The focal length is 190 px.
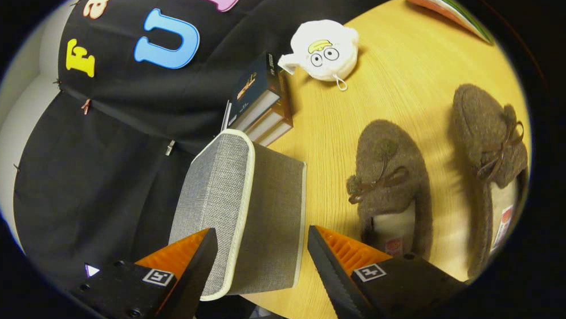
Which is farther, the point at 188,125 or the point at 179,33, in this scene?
the point at 188,125

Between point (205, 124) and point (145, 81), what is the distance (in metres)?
0.457

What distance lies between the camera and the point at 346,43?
0.283m

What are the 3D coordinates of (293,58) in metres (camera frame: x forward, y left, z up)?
(0.360, -0.030, 0.256)

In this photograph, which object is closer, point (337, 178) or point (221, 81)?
point (337, 178)

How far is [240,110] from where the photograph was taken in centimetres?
41.5

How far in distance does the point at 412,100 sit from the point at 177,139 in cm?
125.1

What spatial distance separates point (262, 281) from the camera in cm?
20.4

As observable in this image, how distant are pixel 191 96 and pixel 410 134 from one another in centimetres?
91.9

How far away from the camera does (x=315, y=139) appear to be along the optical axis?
368 millimetres

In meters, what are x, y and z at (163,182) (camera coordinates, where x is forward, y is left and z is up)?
(0.958, 0.718, -0.169)

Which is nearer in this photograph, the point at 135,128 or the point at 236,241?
the point at 236,241

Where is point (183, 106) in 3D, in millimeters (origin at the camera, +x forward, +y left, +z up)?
(861, 527, 323)

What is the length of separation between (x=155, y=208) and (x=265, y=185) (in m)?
0.967

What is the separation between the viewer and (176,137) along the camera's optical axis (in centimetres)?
107.6

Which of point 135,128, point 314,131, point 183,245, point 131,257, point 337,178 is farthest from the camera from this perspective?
point 135,128

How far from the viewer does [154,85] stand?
0.705m

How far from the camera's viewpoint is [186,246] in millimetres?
101

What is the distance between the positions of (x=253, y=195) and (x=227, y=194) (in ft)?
0.133

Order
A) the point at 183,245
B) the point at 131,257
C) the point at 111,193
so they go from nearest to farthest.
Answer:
the point at 183,245, the point at 131,257, the point at 111,193

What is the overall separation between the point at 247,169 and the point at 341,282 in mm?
191

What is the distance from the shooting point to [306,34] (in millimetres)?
317

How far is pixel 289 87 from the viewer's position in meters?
0.522
